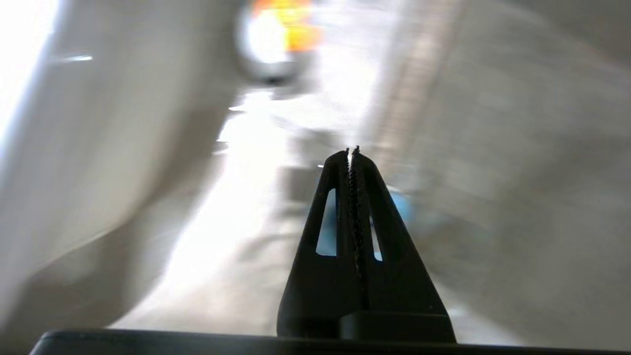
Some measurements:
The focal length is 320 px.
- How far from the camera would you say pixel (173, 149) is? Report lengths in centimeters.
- The camera is separated from pixel (173, 149) by 52.4 cm.
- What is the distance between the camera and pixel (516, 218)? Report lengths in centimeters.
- Measured from the camera, pixel (516, 218) is 62.1 cm away.
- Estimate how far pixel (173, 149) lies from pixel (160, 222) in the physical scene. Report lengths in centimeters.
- In the real scene, pixel (160, 222) and pixel (173, 149) are separated by 12.5 cm, point to point.
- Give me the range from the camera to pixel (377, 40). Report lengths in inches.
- In camera coordinates, pixel (377, 40) has a depth of 22.1 in.
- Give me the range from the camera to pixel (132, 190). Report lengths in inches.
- Pixel (132, 190) appears at a camera distance of 19.8 in.
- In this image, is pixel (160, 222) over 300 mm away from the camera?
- yep
